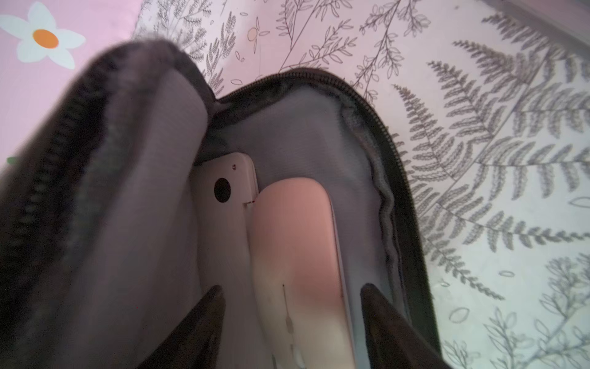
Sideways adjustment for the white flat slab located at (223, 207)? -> Left by 1.9 in.
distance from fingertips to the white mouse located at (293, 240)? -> 1.1 in.
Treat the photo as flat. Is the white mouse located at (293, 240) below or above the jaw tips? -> Above.
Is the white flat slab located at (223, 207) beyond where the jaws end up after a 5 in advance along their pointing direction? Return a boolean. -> False
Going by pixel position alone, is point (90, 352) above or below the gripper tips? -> Below.
